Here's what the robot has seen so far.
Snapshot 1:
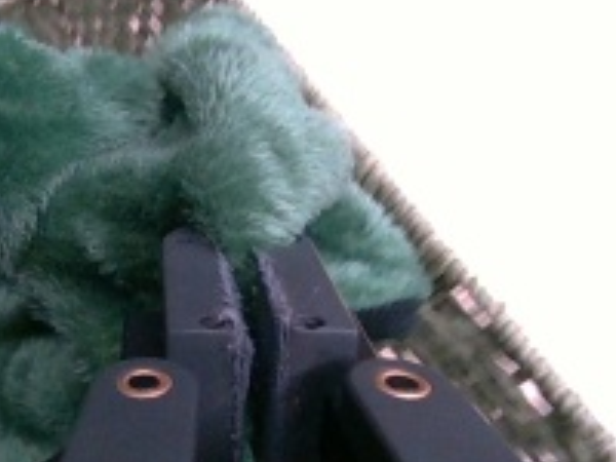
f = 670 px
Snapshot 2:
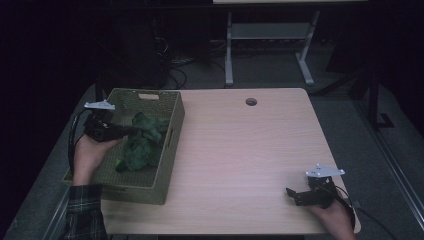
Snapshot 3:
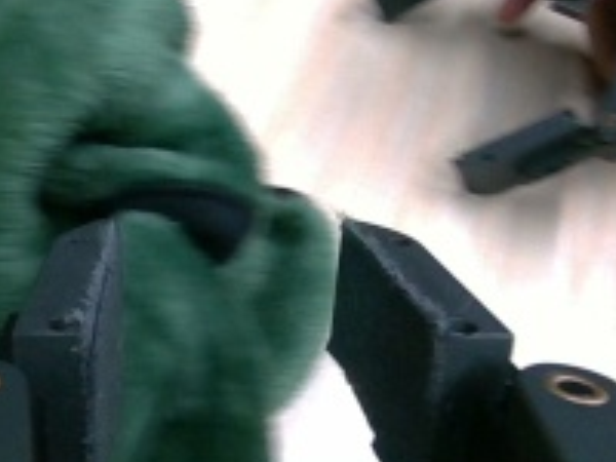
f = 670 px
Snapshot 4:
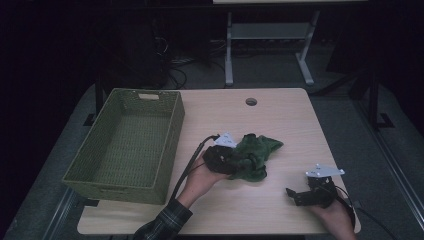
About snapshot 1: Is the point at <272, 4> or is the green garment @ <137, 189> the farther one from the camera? point at <272, 4>
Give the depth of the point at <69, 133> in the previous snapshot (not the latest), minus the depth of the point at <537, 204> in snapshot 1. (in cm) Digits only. -24.8
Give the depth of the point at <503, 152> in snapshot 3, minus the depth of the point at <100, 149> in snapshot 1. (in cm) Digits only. 10.6
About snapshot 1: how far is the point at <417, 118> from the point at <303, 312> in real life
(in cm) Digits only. 30.7
